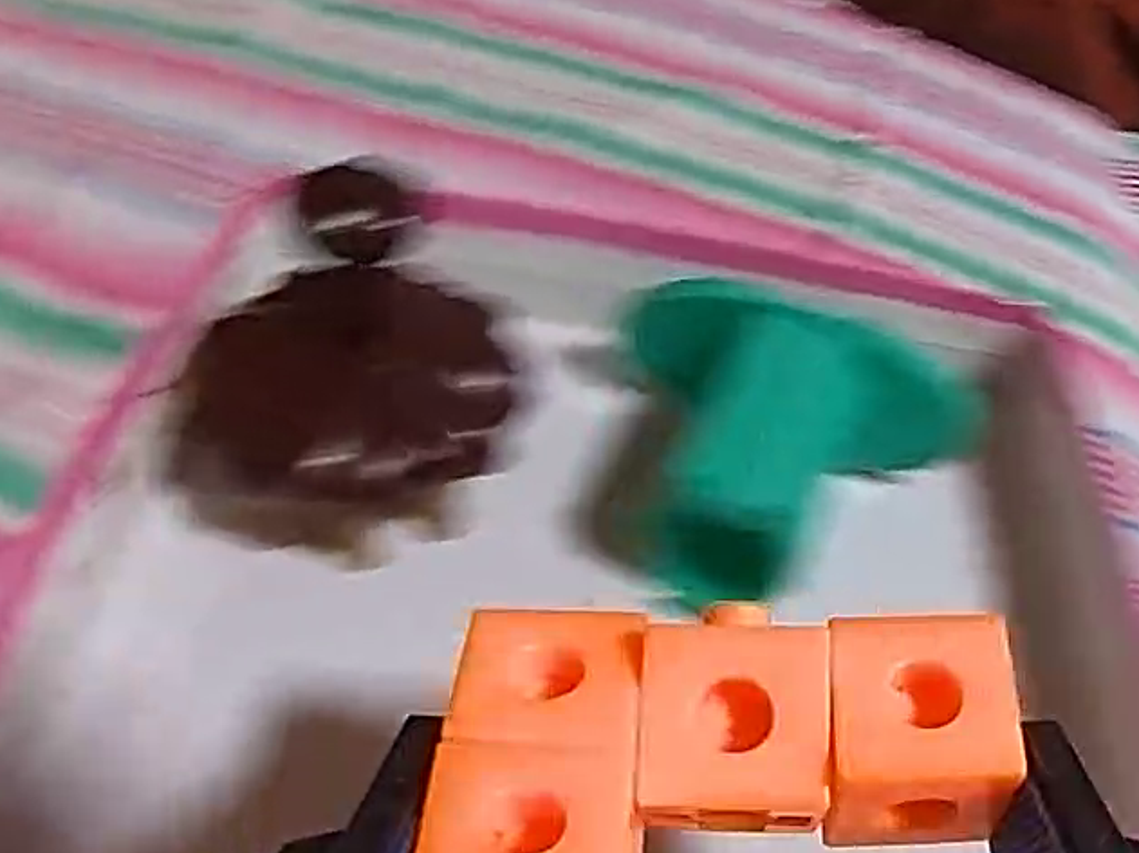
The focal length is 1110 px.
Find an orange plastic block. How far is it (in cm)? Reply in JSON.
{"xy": [923, 695], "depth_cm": 11.2}
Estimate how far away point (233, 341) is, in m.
0.188
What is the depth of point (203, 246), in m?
0.253
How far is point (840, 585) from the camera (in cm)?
21.9
